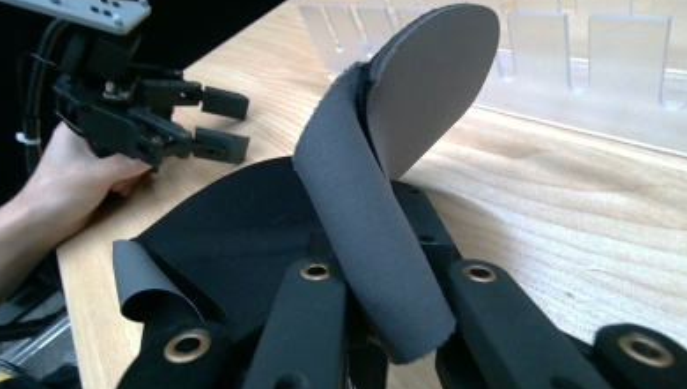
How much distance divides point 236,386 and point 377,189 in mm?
43

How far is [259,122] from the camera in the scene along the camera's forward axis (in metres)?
0.356

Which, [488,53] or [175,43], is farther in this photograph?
[175,43]

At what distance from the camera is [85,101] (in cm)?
25.3

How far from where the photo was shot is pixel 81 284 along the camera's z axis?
283 millimetres

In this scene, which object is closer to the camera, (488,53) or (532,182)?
(488,53)

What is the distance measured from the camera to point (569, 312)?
0.155 metres

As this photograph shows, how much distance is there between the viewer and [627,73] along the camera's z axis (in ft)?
0.557

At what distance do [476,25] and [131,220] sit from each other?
305mm

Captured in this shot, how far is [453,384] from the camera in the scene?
0.220 ft

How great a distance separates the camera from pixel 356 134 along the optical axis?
0.261 ft

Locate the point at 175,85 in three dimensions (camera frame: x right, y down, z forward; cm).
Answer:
(-13.9, -9.1, 31.8)

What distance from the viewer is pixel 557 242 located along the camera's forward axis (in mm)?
177

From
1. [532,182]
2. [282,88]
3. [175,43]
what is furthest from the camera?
[175,43]

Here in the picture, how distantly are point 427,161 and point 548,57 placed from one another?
8.6 centimetres

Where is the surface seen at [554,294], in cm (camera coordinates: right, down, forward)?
(9.0, 4.3, 16.2)

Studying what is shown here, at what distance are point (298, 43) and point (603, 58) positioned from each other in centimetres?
34.6

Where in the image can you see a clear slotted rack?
(536, 58)
